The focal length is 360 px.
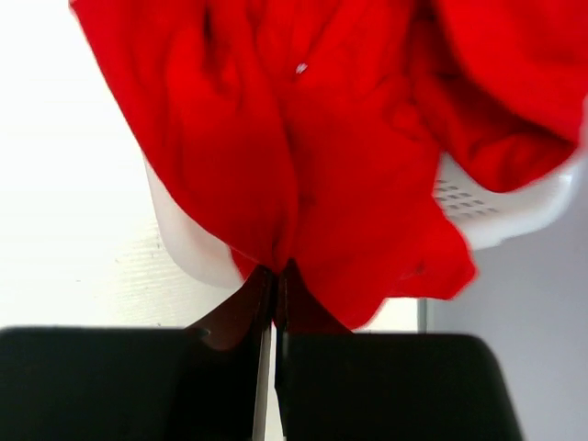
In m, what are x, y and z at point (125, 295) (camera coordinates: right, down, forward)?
(-0.131, 0.054, 0.278)

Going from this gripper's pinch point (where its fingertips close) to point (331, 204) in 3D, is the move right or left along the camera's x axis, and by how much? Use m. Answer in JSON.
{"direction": "right", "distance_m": 0.027}

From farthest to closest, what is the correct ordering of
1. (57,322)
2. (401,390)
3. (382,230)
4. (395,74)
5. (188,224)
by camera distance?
(57,322) > (395,74) > (382,230) > (188,224) > (401,390)

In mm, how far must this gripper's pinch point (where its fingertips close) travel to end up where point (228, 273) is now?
49

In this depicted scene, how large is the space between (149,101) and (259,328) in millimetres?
135

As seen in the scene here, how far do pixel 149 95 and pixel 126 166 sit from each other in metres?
0.10

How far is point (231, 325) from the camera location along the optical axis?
0.08 metres

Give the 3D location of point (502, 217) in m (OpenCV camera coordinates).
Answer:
(0.136, -0.006, 0.233)

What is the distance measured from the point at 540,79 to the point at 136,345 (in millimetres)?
212

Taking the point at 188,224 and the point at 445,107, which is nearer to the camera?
the point at 188,224

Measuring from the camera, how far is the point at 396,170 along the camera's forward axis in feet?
0.72

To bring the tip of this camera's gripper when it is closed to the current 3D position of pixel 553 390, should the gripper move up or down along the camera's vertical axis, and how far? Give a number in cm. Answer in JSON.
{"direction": "down", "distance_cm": 11.8}

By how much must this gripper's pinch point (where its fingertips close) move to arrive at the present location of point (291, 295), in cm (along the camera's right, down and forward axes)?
(0.6, 0.3, -5.0)

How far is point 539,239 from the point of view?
280mm

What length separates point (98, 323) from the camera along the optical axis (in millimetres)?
277

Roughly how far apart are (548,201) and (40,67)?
13.62 inches

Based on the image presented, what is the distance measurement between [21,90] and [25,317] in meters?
0.16

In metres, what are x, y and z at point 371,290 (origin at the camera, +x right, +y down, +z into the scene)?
(0.041, 0.035, 0.192)

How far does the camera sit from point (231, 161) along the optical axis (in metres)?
0.17

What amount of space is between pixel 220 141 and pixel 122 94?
49mm

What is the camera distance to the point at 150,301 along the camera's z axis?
28.4 centimetres

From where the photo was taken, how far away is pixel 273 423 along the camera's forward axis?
0.238 ft

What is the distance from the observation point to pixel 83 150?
24.7 centimetres

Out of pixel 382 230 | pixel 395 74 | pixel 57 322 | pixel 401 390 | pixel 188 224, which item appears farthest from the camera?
pixel 57 322

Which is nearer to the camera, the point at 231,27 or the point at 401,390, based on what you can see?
the point at 401,390

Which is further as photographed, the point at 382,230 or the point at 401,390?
the point at 382,230

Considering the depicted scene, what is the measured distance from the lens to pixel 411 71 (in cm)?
22.6
